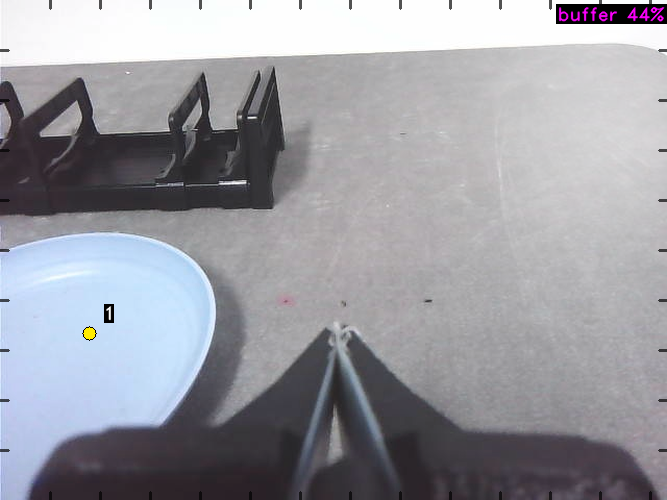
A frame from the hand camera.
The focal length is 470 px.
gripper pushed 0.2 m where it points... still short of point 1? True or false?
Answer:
False.
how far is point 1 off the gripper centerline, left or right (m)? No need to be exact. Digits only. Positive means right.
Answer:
-0.15
